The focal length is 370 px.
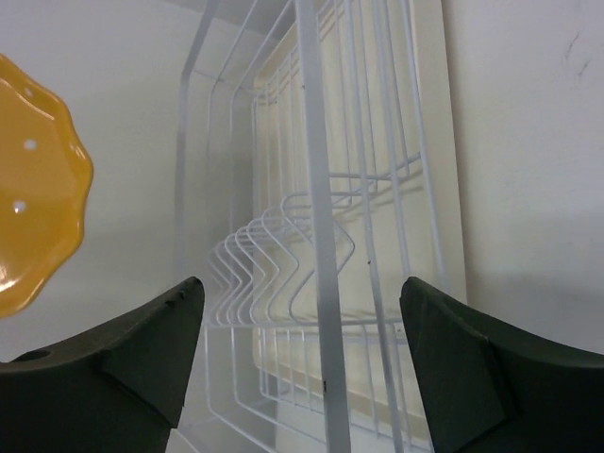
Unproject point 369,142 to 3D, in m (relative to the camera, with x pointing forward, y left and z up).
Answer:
(0.315, -0.053, 0.074)

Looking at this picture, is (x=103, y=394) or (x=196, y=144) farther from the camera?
(x=196, y=144)

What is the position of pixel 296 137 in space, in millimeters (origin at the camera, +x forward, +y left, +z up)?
(430, 11, 106)

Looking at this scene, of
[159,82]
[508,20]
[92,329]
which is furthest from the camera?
[159,82]

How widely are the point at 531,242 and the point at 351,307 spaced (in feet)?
0.508

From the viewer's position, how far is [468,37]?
255 mm

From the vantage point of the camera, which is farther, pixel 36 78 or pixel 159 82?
pixel 159 82

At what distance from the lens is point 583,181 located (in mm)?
189

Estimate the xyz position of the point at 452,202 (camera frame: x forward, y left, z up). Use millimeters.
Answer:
(236, -93, 17)

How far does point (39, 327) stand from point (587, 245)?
1.769 ft

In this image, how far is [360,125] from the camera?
325 mm

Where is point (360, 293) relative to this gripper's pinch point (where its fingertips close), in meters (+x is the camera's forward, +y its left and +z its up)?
(0.163, -0.047, -0.031)

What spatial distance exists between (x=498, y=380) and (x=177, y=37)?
0.608m

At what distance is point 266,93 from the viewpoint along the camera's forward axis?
0.498 metres

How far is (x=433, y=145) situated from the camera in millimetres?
249

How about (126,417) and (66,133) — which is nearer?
(126,417)

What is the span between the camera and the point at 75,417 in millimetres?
65

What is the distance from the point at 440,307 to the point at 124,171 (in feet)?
1.615

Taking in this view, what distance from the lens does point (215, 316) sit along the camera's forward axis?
54.0 centimetres

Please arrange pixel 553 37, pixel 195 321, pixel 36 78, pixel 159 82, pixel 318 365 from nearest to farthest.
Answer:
pixel 195 321
pixel 553 37
pixel 318 365
pixel 36 78
pixel 159 82

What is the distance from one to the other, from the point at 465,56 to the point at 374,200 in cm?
12.2

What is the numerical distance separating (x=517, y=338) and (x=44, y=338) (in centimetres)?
52.1

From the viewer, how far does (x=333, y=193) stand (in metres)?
0.331

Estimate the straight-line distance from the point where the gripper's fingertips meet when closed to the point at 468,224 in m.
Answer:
0.147

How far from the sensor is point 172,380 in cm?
11.2

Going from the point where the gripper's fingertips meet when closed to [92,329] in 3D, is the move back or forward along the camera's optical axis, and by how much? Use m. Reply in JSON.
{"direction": "back", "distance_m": 0.057}

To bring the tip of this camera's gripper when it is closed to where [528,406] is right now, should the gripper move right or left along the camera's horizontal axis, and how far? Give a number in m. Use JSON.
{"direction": "right", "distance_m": 0.041}
